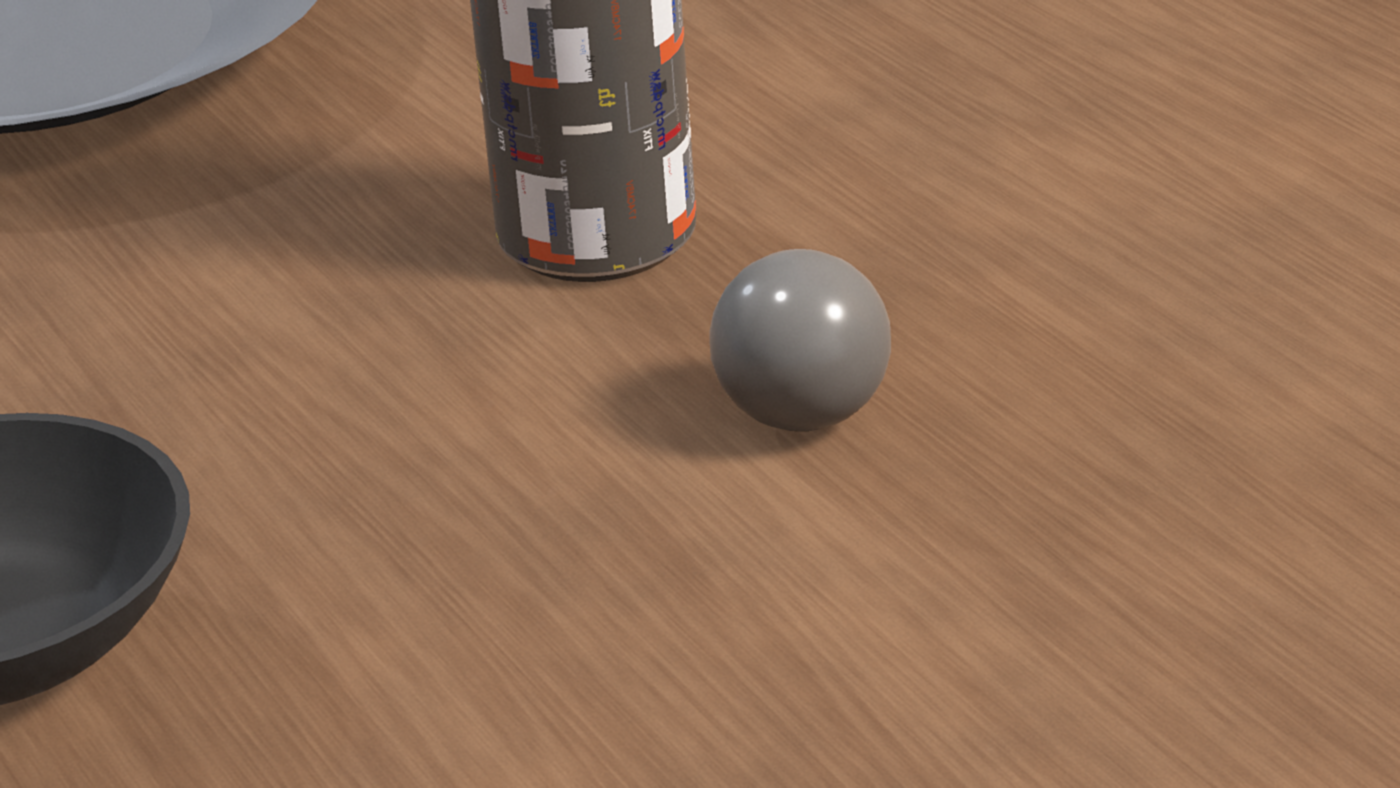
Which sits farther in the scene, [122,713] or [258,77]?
[258,77]

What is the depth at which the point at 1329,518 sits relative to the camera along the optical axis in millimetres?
676

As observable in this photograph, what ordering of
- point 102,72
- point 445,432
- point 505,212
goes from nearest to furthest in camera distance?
point 445,432 → point 505,212 → point 102,72

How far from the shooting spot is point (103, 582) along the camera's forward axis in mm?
674

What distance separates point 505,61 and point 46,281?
5.66 inches

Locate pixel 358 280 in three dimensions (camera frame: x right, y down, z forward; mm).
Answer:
(-89, -30, 790)

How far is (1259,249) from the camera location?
30.56 inches

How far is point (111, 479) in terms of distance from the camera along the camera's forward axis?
2.239 feet

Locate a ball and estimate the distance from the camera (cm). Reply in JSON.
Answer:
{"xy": [800, 340], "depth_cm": 69.0}

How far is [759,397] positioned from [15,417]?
0.170 m

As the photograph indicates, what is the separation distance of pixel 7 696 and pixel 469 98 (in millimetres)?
298

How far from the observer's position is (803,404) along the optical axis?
697mm

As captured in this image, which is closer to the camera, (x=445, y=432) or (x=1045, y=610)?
(x=1045, y=610)

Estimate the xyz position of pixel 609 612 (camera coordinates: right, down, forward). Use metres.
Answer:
(-0.020, 0.048, 0.662)

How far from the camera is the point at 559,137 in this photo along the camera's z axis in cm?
75.6

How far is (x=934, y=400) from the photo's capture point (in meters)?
0.726

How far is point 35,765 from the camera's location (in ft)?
2.066

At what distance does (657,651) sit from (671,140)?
0.169 meters
